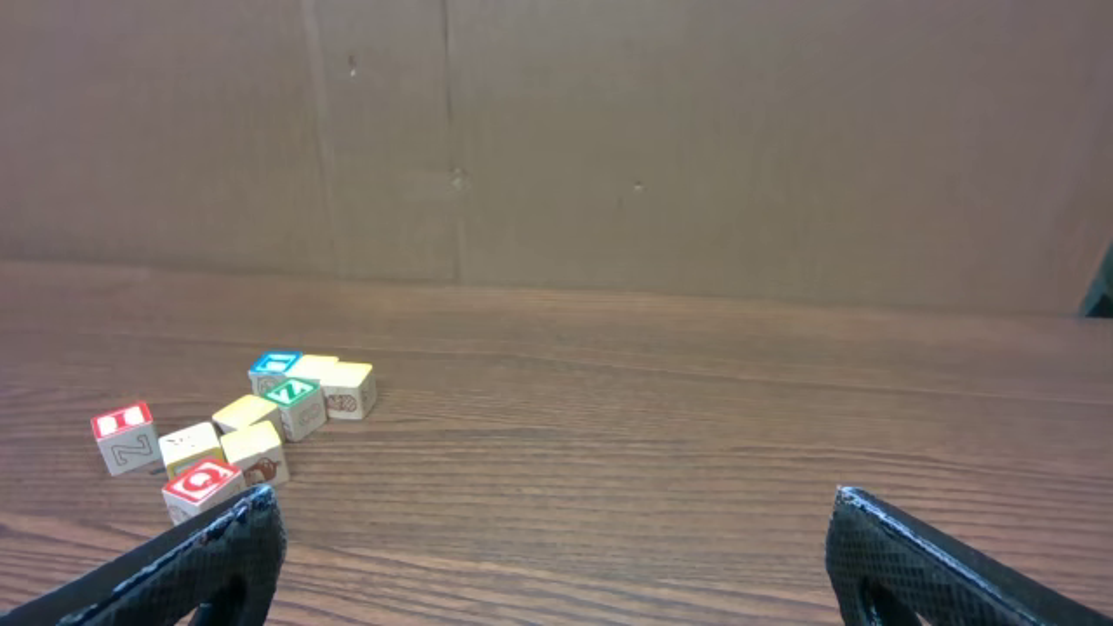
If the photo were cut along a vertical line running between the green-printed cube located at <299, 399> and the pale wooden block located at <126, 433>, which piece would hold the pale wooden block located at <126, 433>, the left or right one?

left

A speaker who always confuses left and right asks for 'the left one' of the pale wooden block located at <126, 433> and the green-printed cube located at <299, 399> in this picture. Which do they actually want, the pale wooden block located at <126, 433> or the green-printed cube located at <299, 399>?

the green-printed cube

